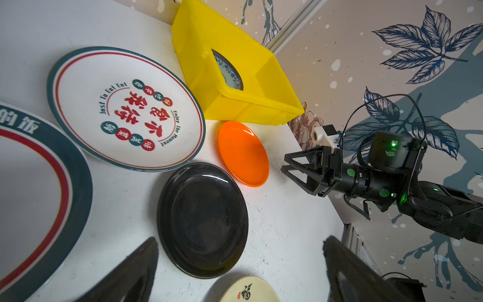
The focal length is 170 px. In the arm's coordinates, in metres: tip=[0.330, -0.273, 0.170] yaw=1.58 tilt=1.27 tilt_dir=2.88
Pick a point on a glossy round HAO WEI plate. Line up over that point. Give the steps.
Glossy round HAO WEI plate: pixel (202, 206)
Where the gripper would land: (144, 275)
Error right in the image ≈ 0.055 m
Error up in the image ≈ 0.083 m
Image right, in the arm's axes = (cos(yaw), sin(yaw)) = (cos(1.58), sin(1.58)) = (-0.009, 1.000)
Image up, in the arm's axes = (-sin(yaw), cos(yaw)) = (-1.000, -0.009)
Move = error right × image right + error up × image up = 0.055 × (-0.009, 1.000) + 0.083 × (-1.000, -0.009) = (-0.083, 0.054) m
Target = tip + move = (0.330, -0.273) + (-0.083, 0.054) = (0.247, -0.219) m
Length of the move = √((-0.083)² + 0.054²) = 0.099 m
Lined up before moving (within 0.02 m)? 0.099 ≥ 0.02, so no
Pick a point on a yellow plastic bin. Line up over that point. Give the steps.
Yellow plastic bin: pixel (267, 103)
Where the gripper would land: (144, 275)
Error right in the image ≈ 0.136 m
Error up in the image ≈ 0.303 m
Image right, in the arm's axes = (cos(yaw), sin(yaw)) = (cos(1.58), sin(1.58)) = (-0.009, 1.000)
Image up, in the arm's axes = (-sin(yaw), cos(yaw)) = (-1.000, -0.009)
Move = error right × image right + error up × image up = 0.136 × (-0.009, 1.000) + 0.303 × (-1.000, -0.009) = (-0.304, 0.133) m
Target = tip + move = (0.330, -0.273) + (-0.304, 0.133) = (0.026, -0.140) m
Length of the move = √((-0.304)² + 0.133²) = 0.332 m
Lined up before moving (within 0.02 m)? 0.332 ≥ 0.02, so no
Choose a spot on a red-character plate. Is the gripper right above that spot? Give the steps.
Red-character plate: pixel (124, 107)
Where the gripper would land: (144, 275)
Error right in the image ≈ -0.093 m
Error up in the image ≈ 0.183 m
Image right, in the arm's axes = (cos(yaw), sin(yaw)) = (cos(1.58), sin(1.58)) = (-0.009, 1.000)
Image up, in the arm's axes = (-sin(yaw), cos(yaw)) = (-1.000, -0.009)
Move = error right × image right + error up × image up = -0.093 × (-0.009, 1.000) + 0.183 × (-1.000, -0.009) = (-0.182, -0.095) m
Target = tip + move = (0.330, -0.273) + (-0.182, -0.095) = (0.148, -0.368) m
Length of the move = √((-0.182)² + (-0.095)²) = 0.205 m
Lined up (within 0.02 m)? 0.205 ≥ 0.02, so no
